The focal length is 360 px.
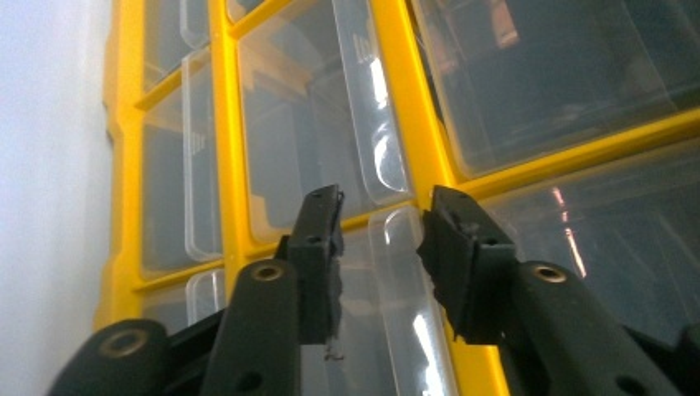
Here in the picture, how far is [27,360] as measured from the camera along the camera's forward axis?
0.179 meters

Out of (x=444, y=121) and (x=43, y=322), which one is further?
(x=43, y=322)

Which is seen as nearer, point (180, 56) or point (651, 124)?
point (651, 124)

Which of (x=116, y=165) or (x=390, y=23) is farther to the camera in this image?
(x=116, y=165)

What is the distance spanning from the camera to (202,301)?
161 mm

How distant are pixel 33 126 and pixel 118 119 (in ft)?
0.140

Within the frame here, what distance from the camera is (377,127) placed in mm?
125

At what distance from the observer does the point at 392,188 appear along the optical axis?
11.9 centimetres

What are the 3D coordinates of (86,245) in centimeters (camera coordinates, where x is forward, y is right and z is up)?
(21.5, -15.8, -2.9)

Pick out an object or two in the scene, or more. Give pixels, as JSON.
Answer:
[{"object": "clear plastic drawer handle", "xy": [395, 248]}]

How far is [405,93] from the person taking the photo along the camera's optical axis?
0.125 meters

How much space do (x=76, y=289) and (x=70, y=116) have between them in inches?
4.32

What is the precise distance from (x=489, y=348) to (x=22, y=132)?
261 millimetres

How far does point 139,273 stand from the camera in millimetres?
209

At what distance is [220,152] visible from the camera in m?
0.176

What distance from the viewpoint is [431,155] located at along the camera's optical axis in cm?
11.7

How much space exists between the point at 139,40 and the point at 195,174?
5.89 inches

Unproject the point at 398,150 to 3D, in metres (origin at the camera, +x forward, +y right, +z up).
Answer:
(0.123, 0.017, 0.016)
